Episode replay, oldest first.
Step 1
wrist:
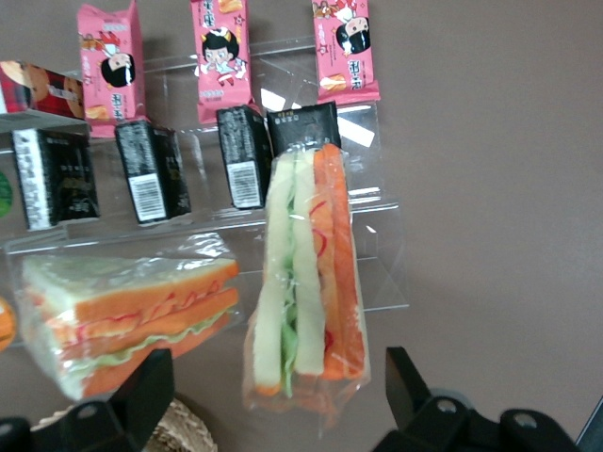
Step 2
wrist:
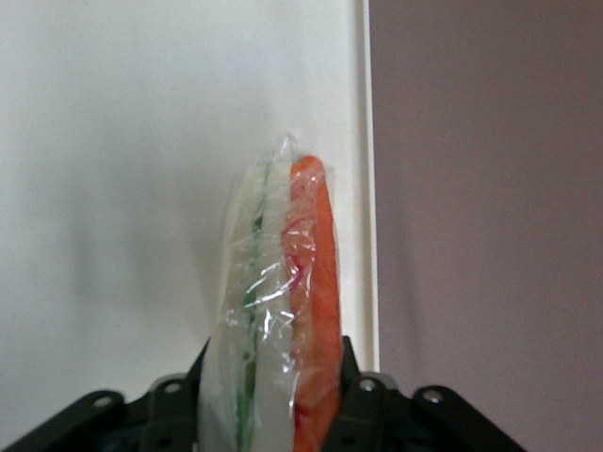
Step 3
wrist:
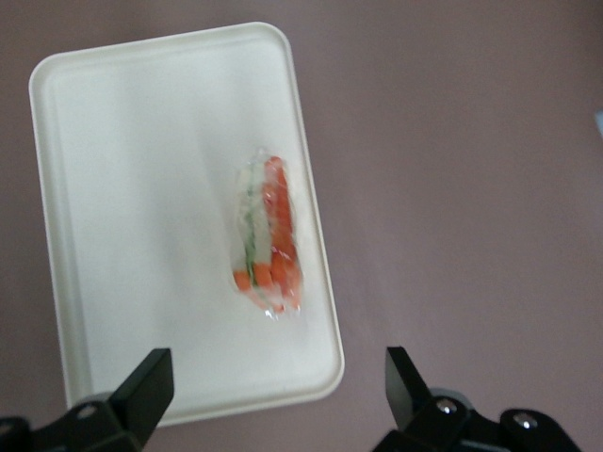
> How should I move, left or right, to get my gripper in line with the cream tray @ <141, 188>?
left
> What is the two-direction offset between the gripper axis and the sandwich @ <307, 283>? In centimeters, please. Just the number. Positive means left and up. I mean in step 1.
(-1.1, 2.1)
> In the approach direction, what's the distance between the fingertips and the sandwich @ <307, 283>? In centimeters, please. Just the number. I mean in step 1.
2.9
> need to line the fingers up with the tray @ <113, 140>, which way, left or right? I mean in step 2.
left
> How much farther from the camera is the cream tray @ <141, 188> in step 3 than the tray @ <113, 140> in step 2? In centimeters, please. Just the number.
16.9
